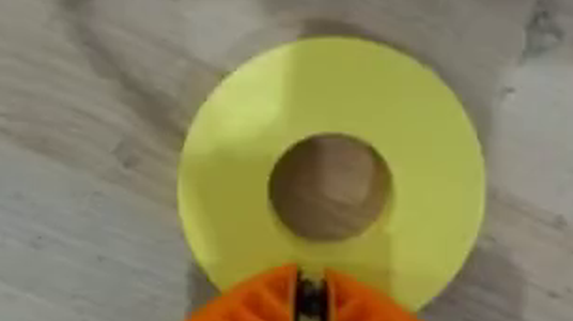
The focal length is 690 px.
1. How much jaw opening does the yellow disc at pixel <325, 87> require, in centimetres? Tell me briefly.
Edge to edge, the yellow disc at pixel <325, 87> spans 9.0 centimeters.
